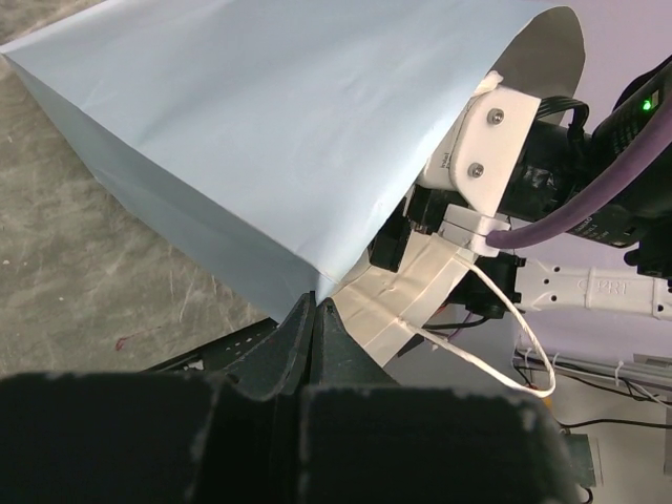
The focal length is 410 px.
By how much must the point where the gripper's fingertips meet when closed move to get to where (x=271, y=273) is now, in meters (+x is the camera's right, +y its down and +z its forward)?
(-0.018, -0.011, 0.005)

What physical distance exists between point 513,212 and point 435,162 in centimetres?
9.9

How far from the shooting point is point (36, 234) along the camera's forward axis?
0.31 m

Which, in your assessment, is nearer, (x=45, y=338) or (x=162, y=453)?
(x=162, y=453)

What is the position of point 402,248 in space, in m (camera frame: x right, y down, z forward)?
(0.038, -0.003, 0.228)

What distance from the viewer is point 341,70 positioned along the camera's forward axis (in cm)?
16.1

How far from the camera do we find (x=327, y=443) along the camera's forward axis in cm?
3.0

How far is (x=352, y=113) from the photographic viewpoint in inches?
5.93

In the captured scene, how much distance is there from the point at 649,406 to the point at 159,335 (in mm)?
839

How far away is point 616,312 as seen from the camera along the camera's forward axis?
45.0 cm

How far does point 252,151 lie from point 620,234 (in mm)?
203

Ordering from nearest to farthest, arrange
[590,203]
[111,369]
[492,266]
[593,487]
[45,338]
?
[590,203], [45,338], [111,369], [492,266], [593,487]

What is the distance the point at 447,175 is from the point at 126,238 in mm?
295

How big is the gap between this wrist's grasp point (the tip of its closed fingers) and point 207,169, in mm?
66

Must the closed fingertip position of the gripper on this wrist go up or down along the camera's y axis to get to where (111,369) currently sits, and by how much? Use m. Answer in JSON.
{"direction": "down", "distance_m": 0.079}

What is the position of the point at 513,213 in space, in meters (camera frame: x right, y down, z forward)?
(0.102, -0.023, 0.234)

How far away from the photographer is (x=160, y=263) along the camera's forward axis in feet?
1.22

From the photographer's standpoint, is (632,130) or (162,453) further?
(632,130)

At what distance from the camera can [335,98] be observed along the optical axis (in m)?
0.15

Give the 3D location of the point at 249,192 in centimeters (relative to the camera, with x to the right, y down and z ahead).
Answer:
(-3.1, -2.2, 14.7)

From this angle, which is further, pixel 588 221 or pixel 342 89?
pixel 588 221

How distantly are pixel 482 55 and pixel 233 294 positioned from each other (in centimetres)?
33.7

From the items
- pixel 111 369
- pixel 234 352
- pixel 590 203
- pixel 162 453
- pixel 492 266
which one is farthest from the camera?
pixel 492 266

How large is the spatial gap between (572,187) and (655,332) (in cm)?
68.3

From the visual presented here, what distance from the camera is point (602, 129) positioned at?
0.617 ft

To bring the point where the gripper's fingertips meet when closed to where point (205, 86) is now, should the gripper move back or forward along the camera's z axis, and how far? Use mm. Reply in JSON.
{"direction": "forward", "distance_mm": 28}

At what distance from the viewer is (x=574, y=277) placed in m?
0.48
